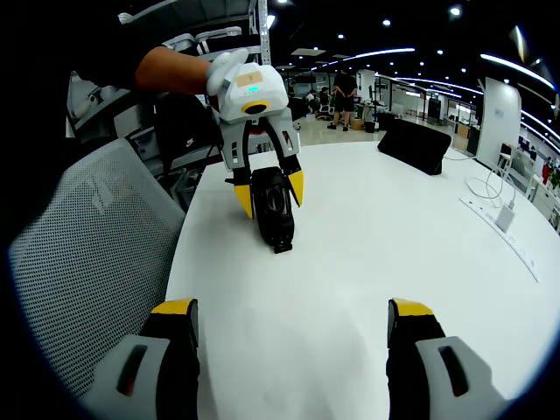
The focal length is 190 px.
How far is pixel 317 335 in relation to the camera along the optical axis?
14.2 centimetres

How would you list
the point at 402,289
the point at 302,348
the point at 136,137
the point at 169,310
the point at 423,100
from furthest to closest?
the point at 423,100 → the point at 136,137 → the point at 402,289 → the point at 302,348 → the point at 169,310

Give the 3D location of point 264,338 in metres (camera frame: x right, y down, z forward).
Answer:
(-0.021, 0.114, 0.144)

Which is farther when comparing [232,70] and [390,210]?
[390,210]

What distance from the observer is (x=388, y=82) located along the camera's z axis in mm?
4086

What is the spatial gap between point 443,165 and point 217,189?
27.67 inches

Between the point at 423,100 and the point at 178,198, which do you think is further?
the point at 423,100

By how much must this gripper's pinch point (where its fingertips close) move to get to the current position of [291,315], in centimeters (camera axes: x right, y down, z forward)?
(0.1, 3.6, 3.7)

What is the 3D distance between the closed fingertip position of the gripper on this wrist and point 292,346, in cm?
5.6

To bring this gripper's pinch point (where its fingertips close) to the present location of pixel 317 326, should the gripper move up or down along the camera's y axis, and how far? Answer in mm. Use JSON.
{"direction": "down", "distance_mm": 43}

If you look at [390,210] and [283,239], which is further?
[390,210]

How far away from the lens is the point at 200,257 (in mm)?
233

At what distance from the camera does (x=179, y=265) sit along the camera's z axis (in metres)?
0.22

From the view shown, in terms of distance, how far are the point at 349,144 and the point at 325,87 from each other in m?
5.52

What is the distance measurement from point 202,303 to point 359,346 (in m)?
0.17

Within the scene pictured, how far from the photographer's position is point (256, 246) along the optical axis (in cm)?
24.4

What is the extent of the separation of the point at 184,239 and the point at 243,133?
18.8cm

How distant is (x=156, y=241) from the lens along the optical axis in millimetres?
240

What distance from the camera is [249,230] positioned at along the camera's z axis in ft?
0.89

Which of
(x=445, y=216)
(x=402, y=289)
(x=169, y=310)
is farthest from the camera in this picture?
(x=445, y=216)

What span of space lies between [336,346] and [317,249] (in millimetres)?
124

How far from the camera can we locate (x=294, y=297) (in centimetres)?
17.8

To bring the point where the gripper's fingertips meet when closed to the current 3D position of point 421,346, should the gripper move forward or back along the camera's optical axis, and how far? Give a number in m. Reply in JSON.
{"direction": "back", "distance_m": 0.075}

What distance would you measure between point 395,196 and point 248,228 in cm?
27.6

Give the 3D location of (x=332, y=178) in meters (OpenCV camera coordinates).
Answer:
(0.098, -0.080, 0.390)

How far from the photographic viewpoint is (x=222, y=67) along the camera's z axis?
149 mm

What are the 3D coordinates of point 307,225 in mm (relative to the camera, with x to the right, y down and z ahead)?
(30, 15, 271)
